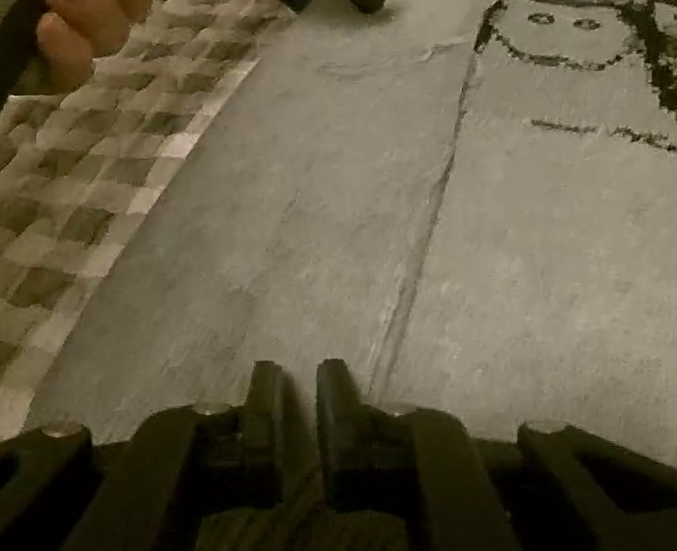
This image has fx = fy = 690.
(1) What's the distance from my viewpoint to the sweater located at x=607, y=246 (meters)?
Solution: 0.213 meters
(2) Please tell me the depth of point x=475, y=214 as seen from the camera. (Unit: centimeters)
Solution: 22.7 centimeters
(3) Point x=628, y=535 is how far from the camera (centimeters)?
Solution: 6.9 centimeters
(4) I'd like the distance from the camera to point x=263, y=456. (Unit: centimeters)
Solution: 10.1 centimeters
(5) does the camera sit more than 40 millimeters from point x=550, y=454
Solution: Yes
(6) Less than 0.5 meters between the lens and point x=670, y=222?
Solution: Yes
